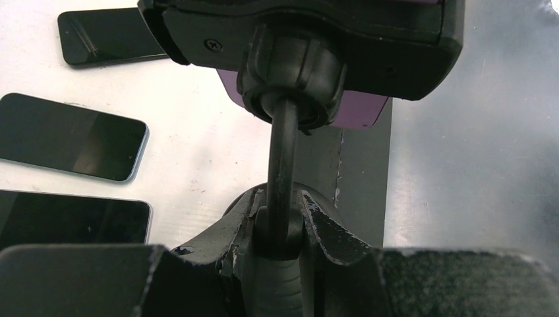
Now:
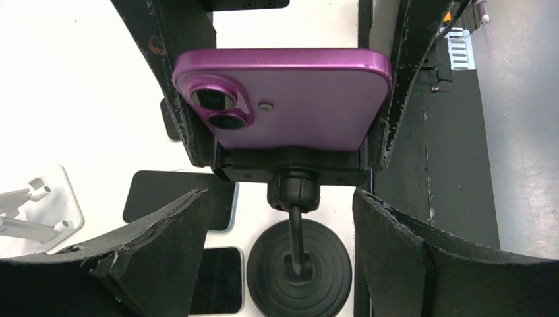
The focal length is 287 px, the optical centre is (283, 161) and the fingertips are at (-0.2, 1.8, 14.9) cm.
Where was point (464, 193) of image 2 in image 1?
[365, 179]
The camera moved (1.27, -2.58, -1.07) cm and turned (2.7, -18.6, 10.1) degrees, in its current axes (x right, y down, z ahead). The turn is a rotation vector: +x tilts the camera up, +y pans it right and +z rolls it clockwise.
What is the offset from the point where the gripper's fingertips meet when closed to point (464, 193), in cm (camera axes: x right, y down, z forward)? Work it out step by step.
Same point in image 1: (365, 179)
Lens distortion: small
Without the rotation = (365, 179) rotated by (-2.7, 18.6, -10.1) degrees = (484, 170)
Parallax in y = 170 − 193 = -23 px
Pixels from centre = 170 − 161 = 9 px
Depth = (focal length × move down − pixels from centre × move ahead) / parallax = (287 × (-2.58) − 9 × (-1.07)) / (-23) = (-740.46 − (-9.63)) / (-23) = -730.83 / (-23) = 31.8 cm
Right of the camera ≈ 20.3 cm
Down from the camera ≈ 3.6 cm
From the fingertips = (right, down, depth) − fingertips = (20.3, 3.6, 31.8) − (-0.2, 1.8, 14.9) = (20.5, 1.8, 16.9) cm
Would closing now pinch that exact spot? no
